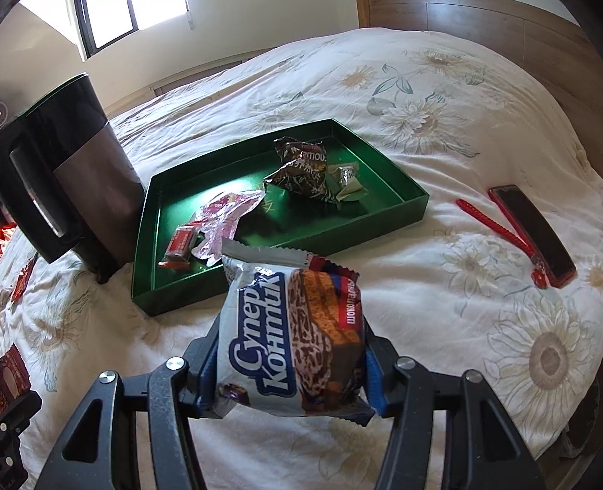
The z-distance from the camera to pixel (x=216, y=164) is 34.4 cm.
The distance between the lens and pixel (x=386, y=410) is 6.2 cm.
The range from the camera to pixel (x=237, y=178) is 32.4 cm.
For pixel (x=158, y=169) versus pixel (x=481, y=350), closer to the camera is pixel (x=481, y=350).
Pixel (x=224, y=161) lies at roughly 34.6 cm from the camera.
